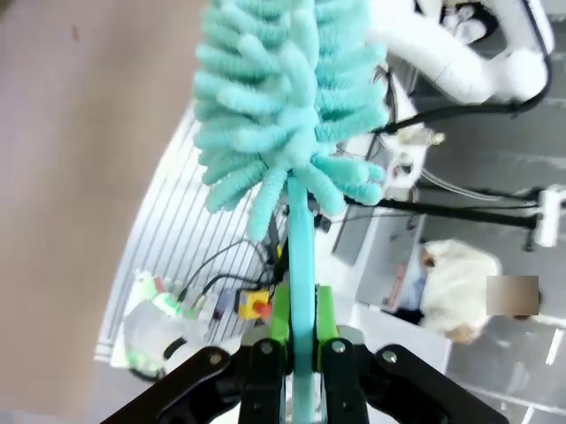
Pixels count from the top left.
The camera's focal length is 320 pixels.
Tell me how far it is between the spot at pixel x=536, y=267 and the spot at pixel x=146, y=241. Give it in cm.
That's roughly 241.3 cm.

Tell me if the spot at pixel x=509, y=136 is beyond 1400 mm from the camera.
yes

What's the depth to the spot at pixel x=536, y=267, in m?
Close to 1.810 m.

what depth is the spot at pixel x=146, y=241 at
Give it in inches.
Its depth is about 22.9 in.

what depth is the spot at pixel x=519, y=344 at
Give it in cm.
It's roughly 169.9 cm from the lens.

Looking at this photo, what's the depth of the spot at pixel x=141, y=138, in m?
Roughly 0.507 m from the viewpoint.

